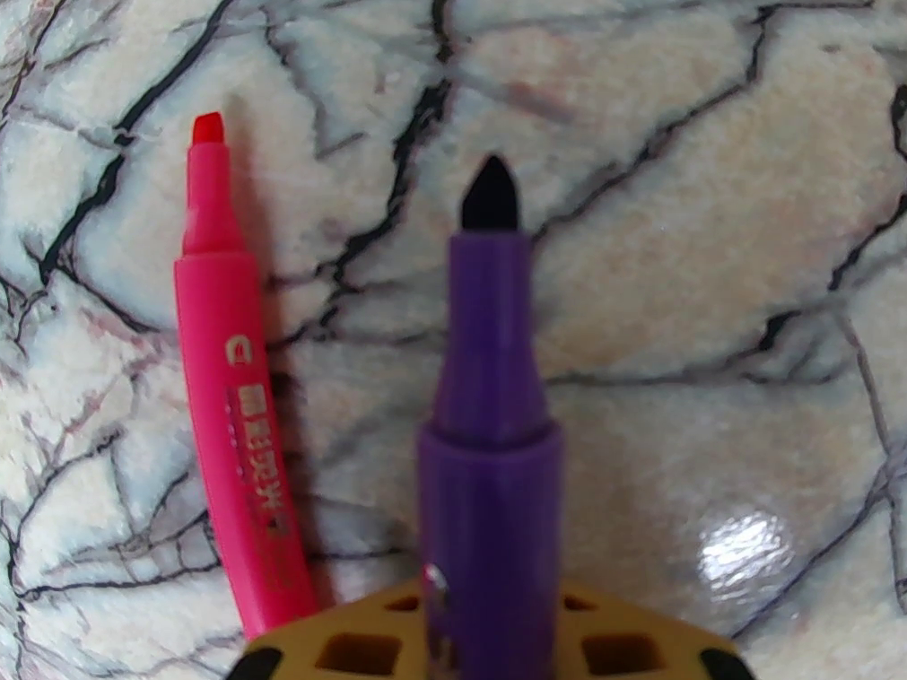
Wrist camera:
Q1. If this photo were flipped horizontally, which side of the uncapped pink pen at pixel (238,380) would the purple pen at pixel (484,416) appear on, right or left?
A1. left

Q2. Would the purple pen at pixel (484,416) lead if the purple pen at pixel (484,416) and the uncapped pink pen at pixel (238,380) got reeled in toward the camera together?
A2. yes

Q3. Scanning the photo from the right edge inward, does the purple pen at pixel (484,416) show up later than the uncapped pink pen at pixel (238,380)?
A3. no

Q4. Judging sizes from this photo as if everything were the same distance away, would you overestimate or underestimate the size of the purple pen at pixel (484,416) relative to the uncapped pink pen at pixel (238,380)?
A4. overestimate

